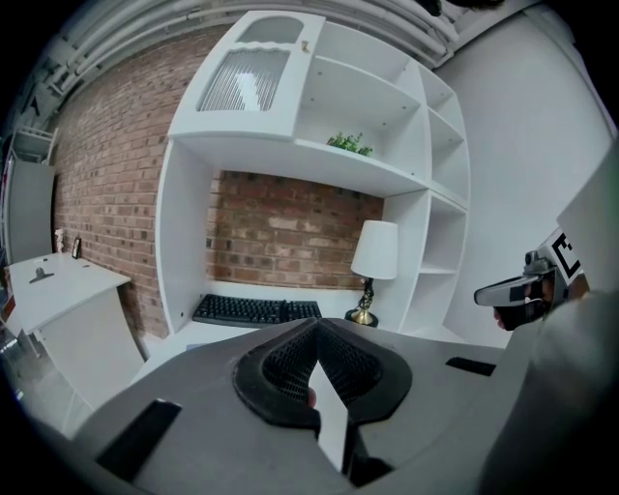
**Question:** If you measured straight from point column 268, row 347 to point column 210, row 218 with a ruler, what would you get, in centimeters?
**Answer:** Approximately 64.5cm.

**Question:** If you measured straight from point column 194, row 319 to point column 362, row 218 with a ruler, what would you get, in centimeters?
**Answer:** Approximately 76.0cm.

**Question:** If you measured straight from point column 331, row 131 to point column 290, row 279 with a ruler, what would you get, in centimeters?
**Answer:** Approximately 64.9cm.

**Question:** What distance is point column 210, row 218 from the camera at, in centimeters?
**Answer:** Approximately 53.3cm.

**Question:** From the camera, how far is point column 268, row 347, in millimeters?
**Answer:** Approximately 61mm.

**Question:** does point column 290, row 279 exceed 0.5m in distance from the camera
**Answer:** Yes.

